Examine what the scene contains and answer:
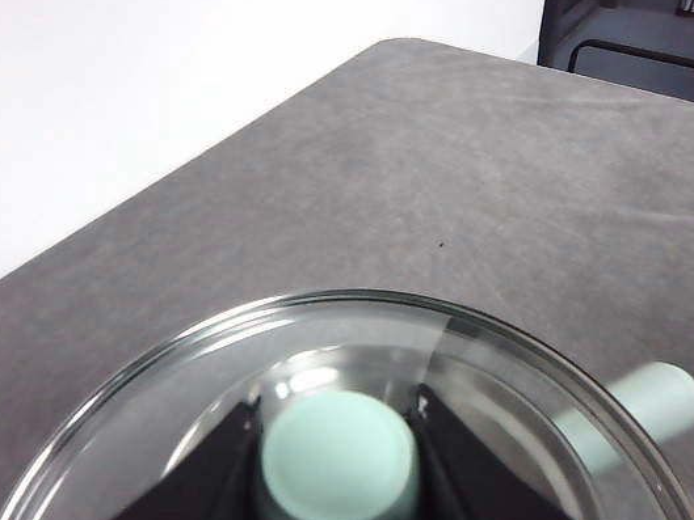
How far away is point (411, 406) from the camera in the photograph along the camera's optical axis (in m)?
0.117

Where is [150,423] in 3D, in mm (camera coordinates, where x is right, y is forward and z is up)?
(-55, 165, -46)

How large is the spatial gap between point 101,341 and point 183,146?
0.805ft

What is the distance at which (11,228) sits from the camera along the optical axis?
0.495 meters

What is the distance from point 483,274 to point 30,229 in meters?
0.385

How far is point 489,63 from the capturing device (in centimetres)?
76.9

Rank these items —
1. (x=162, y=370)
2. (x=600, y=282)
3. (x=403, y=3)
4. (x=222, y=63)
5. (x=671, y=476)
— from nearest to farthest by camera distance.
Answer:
1. (x=671, y=476)
2. (x=162, y=370)
3. (x=600, y=282)
4. (x=222, y=63)
5. (x=403, y=3)

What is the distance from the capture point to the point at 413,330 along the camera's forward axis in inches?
7.18

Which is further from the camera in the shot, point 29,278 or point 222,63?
point 222,63

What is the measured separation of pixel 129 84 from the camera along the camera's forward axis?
534 mm

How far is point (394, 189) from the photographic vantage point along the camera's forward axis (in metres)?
0.579

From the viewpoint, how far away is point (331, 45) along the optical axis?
0.751 meters

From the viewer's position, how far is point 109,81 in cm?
51.8

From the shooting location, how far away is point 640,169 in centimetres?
59.0

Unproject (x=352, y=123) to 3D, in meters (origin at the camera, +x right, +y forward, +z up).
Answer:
(0.006, 0.673, 0.154)

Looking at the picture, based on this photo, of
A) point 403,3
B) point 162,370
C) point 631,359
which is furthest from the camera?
point 403,3

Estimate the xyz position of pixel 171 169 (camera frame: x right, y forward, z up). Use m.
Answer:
(-0.181, 0.611, 0.093)

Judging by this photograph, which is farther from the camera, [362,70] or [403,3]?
[403,3]

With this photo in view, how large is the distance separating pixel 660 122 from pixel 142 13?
536 mm

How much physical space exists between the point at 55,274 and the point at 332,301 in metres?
0.397

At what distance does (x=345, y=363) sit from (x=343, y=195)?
1.322ft

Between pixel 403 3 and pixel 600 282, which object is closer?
pixel 600 282

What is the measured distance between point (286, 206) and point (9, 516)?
1.445 feet
